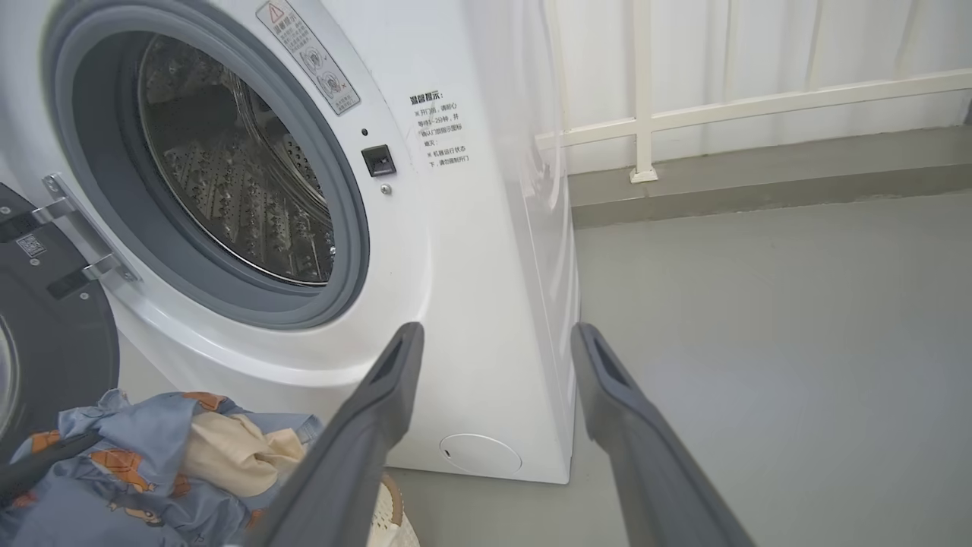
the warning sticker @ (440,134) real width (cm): 3.1
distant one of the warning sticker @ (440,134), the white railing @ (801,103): white railing
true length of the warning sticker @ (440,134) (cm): 4.4
